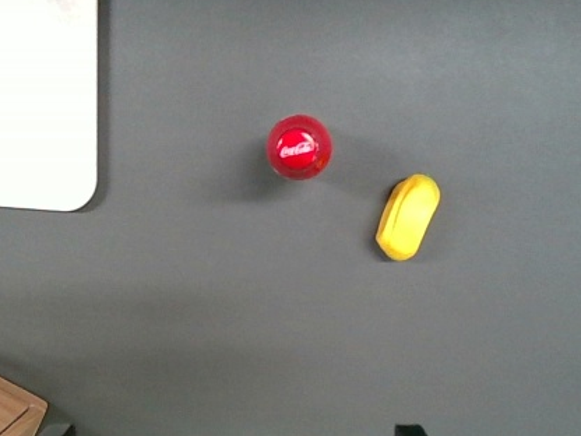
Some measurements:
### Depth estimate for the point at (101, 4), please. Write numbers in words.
Fifty-two centimetres

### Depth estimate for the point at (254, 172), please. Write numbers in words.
Fifty-four centimetres

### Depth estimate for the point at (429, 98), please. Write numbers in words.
Fifty-three centimetres

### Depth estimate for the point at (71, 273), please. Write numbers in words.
Fifty-six centimetres

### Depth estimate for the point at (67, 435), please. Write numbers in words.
Thirteen centimetres

